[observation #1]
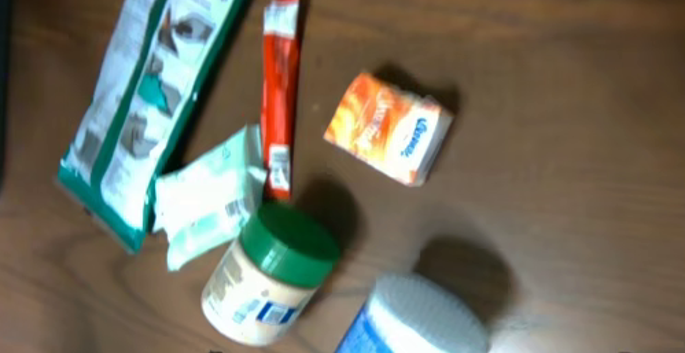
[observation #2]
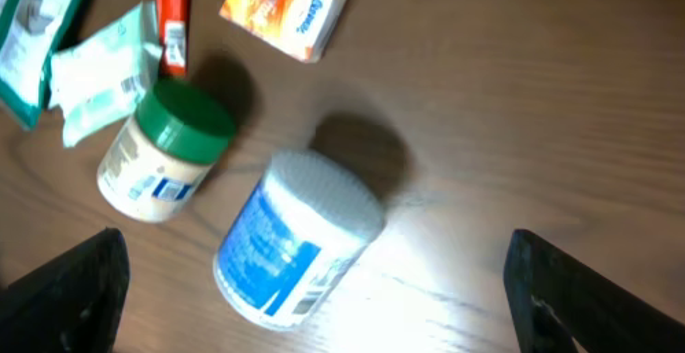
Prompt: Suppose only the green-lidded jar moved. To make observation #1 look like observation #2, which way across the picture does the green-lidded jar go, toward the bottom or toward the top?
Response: Toward the top.

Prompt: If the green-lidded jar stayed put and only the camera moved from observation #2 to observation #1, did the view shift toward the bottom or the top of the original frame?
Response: The top.

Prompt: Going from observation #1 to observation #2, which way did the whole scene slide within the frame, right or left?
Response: Left.

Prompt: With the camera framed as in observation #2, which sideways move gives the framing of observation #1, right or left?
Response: Left.

